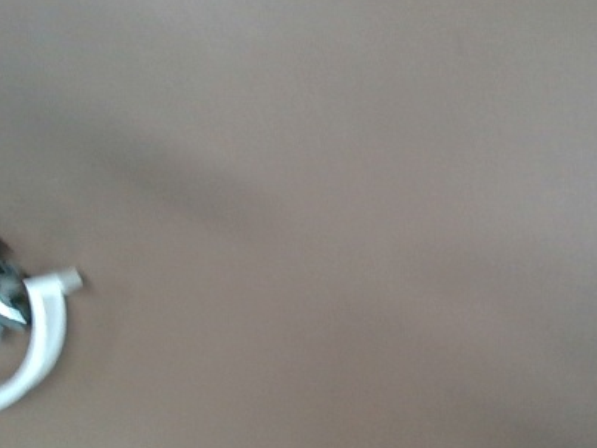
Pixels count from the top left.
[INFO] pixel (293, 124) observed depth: 38 cm
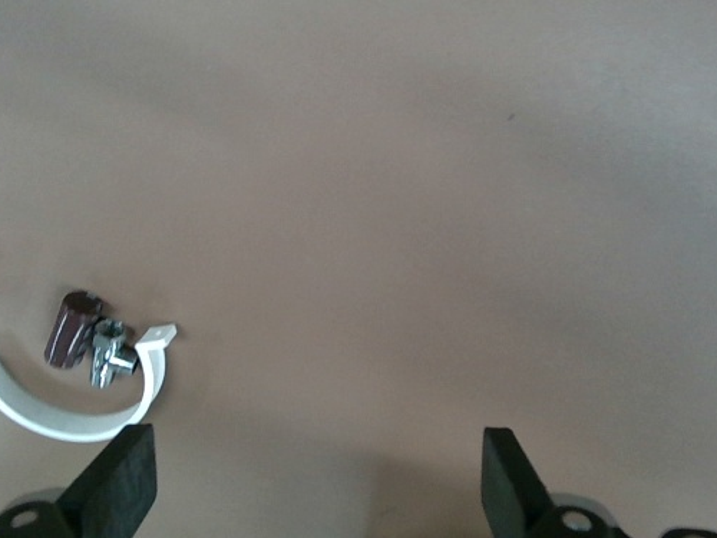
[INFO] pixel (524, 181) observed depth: 39 cm
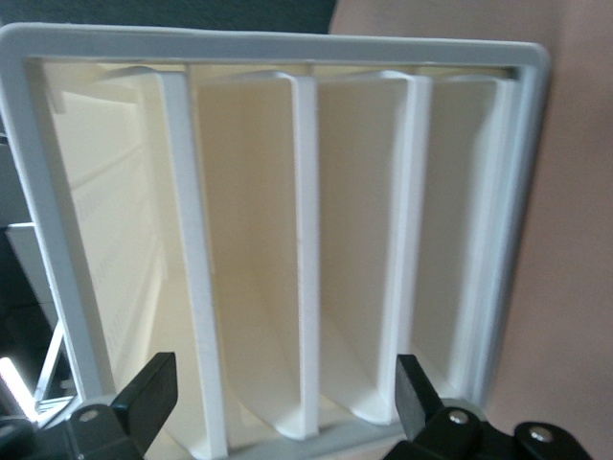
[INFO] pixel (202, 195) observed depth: 20 cm
